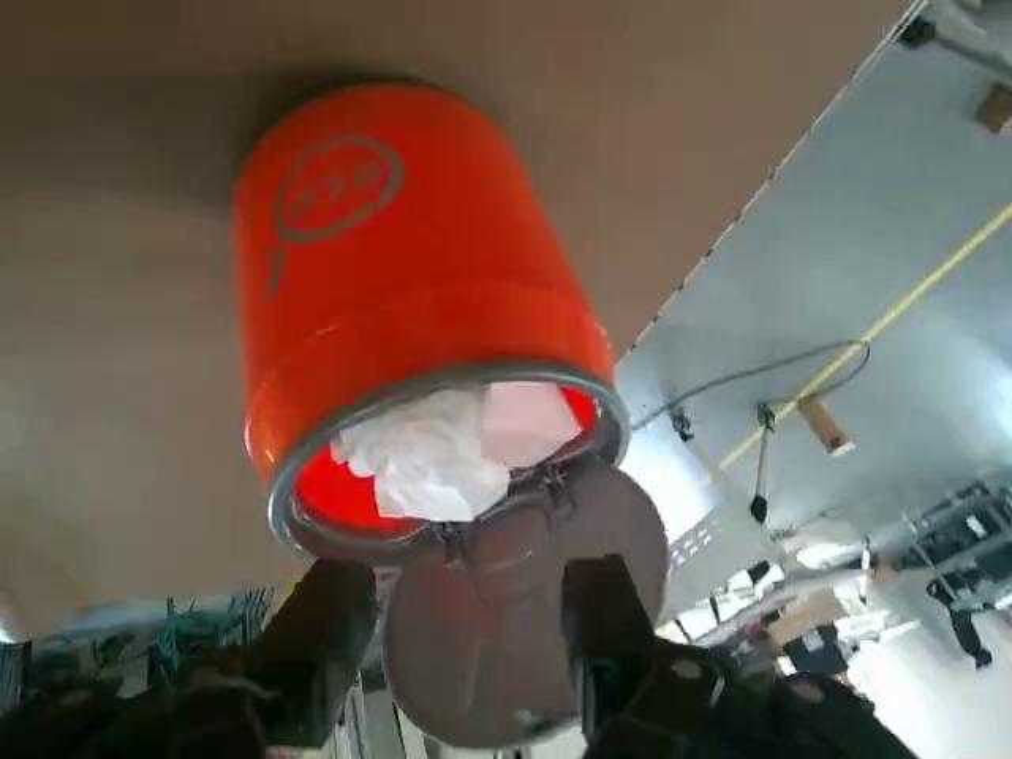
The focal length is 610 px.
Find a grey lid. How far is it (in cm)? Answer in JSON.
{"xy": [476, 664], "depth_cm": 26.2}
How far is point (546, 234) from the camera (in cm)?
29.3
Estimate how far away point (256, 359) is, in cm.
25.5
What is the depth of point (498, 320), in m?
0.229
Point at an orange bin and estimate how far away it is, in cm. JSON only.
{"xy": [405, 272], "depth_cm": 23.5}
